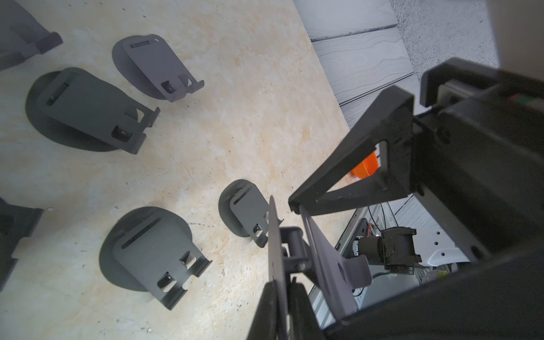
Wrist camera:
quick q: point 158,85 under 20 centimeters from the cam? no
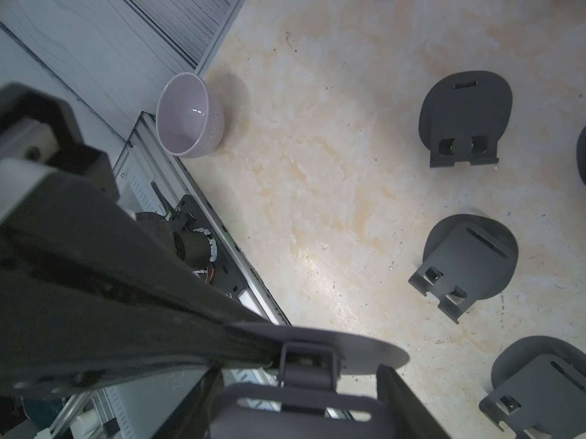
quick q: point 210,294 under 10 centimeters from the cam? yes
